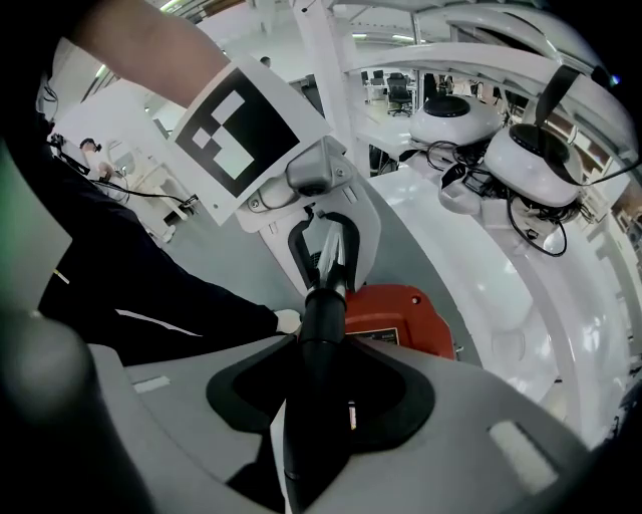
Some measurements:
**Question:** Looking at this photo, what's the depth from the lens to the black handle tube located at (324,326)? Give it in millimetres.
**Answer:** about 108 mm

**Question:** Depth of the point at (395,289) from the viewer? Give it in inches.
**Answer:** about 6.8 in

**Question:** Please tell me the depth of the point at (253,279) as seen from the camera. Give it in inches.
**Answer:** about 31.4 in

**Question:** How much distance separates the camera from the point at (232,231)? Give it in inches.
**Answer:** about 43.6 in

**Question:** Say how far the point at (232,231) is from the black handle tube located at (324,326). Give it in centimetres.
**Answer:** about 127.0 cm

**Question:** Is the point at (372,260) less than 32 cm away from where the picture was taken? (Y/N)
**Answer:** Y

